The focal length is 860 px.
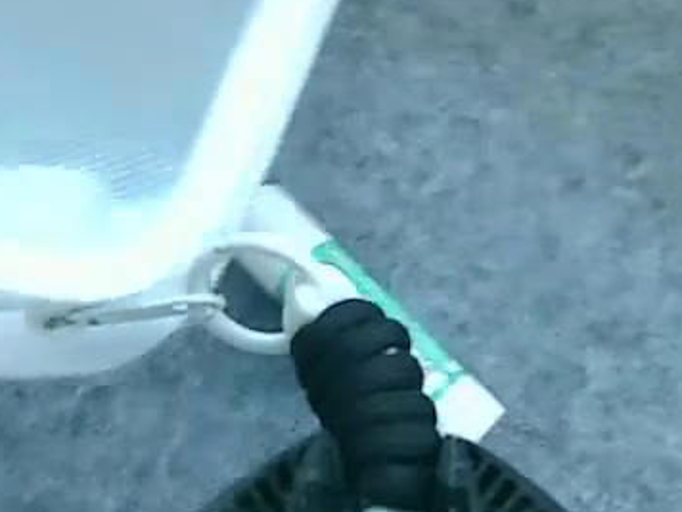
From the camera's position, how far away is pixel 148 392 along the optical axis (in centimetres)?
21.8

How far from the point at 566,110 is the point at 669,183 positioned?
3.5 cm

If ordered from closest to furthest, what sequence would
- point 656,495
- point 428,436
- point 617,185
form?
point 428,436 < point 656,495 < point 617,185

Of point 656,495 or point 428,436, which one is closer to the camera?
point 428,436

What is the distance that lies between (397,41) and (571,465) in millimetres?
127

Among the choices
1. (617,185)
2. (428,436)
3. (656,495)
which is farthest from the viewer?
(617,185)

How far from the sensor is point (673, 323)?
0.22m

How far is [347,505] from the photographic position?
4.95 inches

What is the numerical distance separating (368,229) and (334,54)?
0.05m

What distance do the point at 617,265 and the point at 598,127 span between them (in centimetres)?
4.1

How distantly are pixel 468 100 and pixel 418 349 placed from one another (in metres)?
0.08

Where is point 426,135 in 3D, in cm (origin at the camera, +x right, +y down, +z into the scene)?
(2.4, -3.3, 23.8)

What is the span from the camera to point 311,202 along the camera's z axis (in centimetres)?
23.4

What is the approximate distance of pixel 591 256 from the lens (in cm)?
22.3

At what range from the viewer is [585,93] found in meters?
0.24

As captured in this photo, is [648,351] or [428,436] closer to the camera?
[428,436]

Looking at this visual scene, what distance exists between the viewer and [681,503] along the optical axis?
0.20 metres

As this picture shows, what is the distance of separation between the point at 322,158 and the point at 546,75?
0.222ft

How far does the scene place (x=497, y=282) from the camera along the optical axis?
0.22 meters

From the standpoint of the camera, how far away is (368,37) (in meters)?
0.25

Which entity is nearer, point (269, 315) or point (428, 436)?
point (428, 436)

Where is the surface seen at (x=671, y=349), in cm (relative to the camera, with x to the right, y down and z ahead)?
(8.5, 2.4, 21.3)

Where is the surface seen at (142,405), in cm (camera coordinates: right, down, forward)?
(-4.8, 3.7, 21.7)
